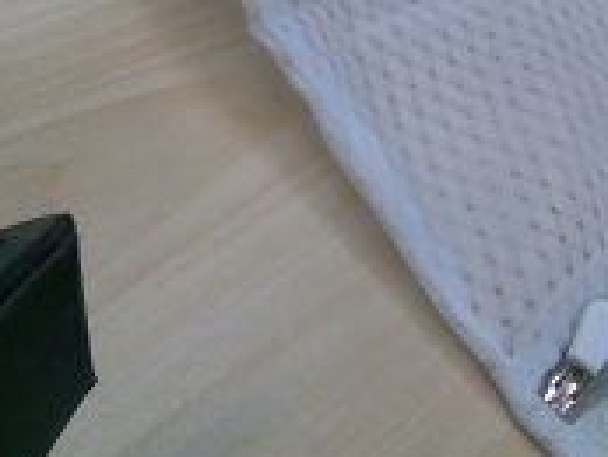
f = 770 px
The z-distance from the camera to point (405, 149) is 18.6 cm.
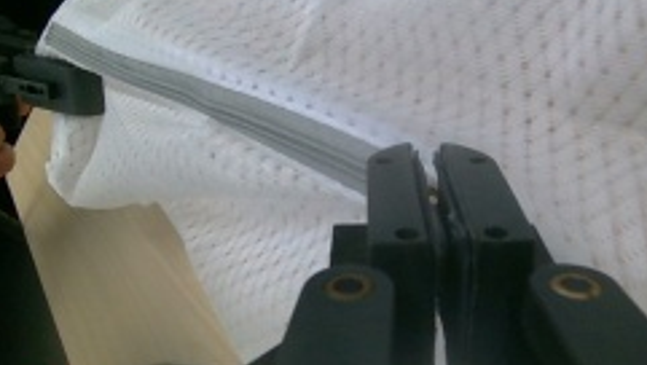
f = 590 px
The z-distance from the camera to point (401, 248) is 7.6 cm.
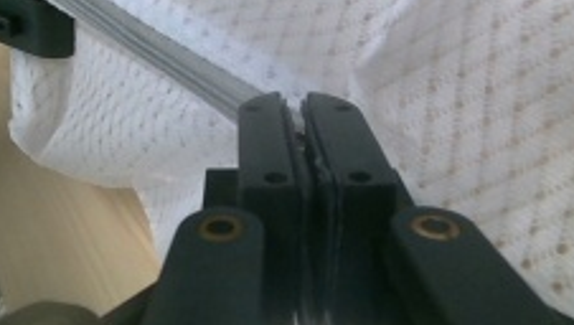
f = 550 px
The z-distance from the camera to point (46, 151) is 19.8 cm.
